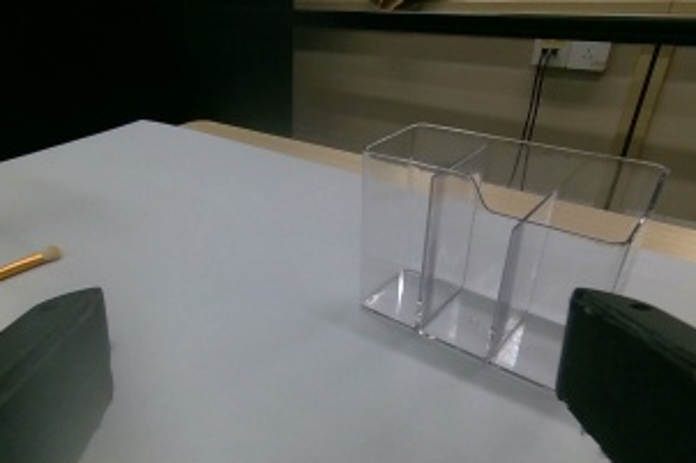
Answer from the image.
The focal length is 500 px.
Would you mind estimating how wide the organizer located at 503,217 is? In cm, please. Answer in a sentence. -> To fit around the organizer located at 503,217, the fingers should spread 12.8 centimetres.
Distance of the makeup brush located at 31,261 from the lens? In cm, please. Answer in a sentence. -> Relative to the camera, the makeup brush located at 31,261 sits at a depth of 36.9 centimetres.
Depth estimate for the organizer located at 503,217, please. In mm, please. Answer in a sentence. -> The estimated depth of the organizer located at 503,217 from the camera is 220 millimetres.
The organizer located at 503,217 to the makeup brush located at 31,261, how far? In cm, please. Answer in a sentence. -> The distance of the organizer located at 503,217 from the makeup brush located at 31,261 is about 32.2 centimetres.
